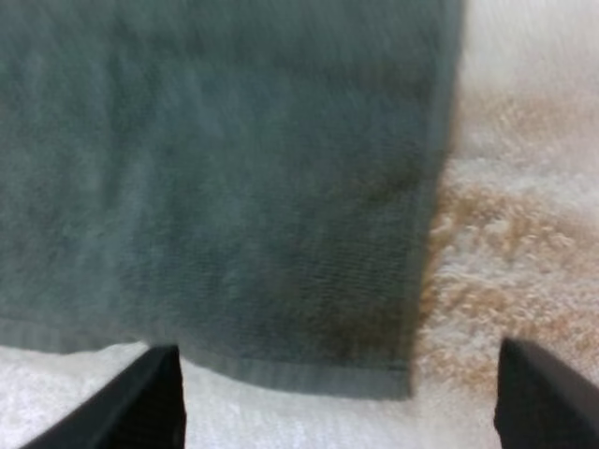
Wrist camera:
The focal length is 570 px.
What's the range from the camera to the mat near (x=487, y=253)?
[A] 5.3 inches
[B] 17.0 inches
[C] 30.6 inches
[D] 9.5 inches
D
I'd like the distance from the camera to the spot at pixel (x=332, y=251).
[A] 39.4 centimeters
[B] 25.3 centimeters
B
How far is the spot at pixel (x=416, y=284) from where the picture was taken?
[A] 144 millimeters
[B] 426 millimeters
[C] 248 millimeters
C
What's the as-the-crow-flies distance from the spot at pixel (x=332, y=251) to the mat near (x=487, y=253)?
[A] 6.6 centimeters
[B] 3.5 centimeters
A
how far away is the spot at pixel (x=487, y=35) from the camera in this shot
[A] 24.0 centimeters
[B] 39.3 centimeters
A
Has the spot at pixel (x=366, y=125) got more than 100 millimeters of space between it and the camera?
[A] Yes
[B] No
A
